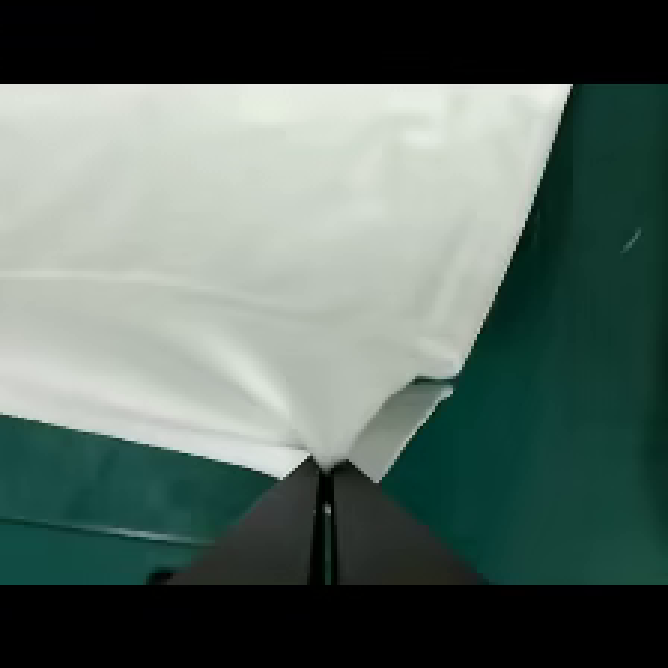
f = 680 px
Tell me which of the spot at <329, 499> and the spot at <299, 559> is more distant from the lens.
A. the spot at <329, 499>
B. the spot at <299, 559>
A.
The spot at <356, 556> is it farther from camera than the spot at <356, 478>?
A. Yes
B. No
B.
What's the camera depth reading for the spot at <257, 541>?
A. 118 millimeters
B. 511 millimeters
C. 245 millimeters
A.
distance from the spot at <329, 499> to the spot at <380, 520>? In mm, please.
17 millimeters
